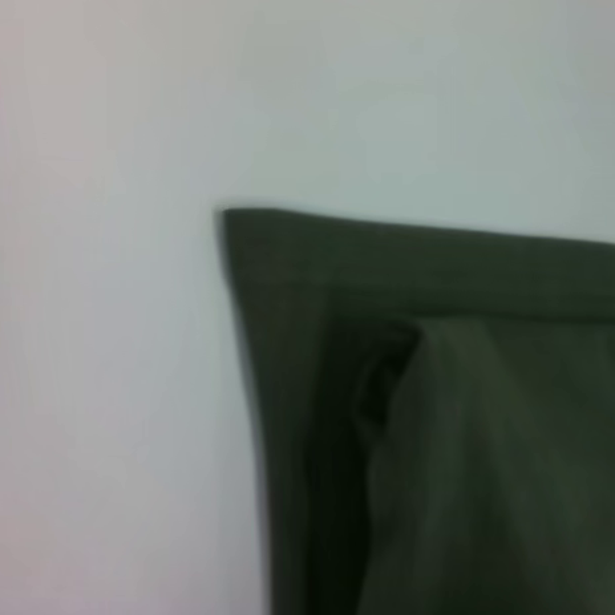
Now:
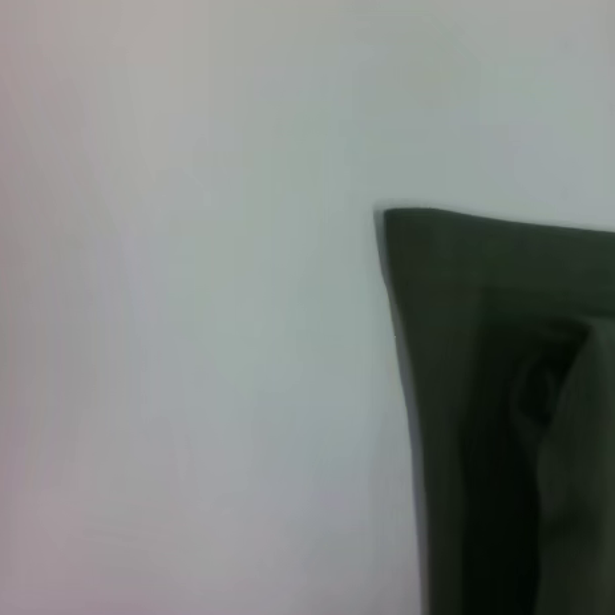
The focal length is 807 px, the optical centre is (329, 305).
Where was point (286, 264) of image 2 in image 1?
[124, 266]
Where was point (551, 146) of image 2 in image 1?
[407, 142]
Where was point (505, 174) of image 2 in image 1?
[359, 171]
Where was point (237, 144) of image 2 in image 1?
[69, 140]
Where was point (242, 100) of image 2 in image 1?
[75, 94]
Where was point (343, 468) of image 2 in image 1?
[185, 473]
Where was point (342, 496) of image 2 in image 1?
[184, 502]
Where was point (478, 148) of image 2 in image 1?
[332, 144]
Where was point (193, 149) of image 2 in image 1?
[19, 146]
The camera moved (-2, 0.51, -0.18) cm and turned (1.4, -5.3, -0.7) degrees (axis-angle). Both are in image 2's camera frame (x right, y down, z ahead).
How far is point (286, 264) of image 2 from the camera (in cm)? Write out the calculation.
Same point in image 1: (124, 266)
Lens distortion: small
Without the rotation = (124, 266) rotated by (-1.4, 5.3, 0.7) degrees = (202, 284)
Disparity in x = 202 − 286 = -84 px
Pixels from centre = 202 − 329 = -127 px
Depth = (focal length × move right − pixels from centre × move ahead) ÷ disparity = (807 × (-2) − (-127) × (-0.18)) ÷ (-84) = (-1614 − 22.86) ÷ (-84) = -1636.86 ÷ (-84) = 19.5 cm
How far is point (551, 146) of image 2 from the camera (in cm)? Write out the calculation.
Same point in image 1: (407, 142)
Lens distortion: small
Without the rotation = (407, 142) rotated by (-1.4, 5.3, 0.7) degrees = (485, 162)
Disparity in x = 485 − 551 = -66 px
Pixels from centre = 485 − 329 = 156 px
Depth = (focal length × move right − pixels from centre × move ahead) ÷ disparity = (807 × (-2) − 156 × (-0.18)) ÷ (-66) = (-1614 − (-28.08)) ÷ (-66) = -1585.92 ÷ (-66) = 24.0 cm
